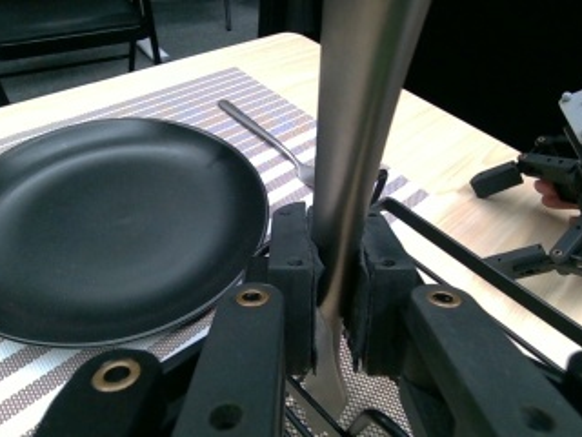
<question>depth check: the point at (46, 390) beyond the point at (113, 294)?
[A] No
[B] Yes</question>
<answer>A</answer>
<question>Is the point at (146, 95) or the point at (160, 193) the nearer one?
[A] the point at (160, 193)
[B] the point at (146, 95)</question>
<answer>A</answer>
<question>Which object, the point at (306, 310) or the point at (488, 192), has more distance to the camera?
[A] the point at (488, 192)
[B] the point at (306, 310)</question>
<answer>A</answer>
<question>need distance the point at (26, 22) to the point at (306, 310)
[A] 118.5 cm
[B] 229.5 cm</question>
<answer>A</answer>
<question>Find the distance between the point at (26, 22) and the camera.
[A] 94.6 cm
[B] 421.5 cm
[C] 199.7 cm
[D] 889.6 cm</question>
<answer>A</answer>
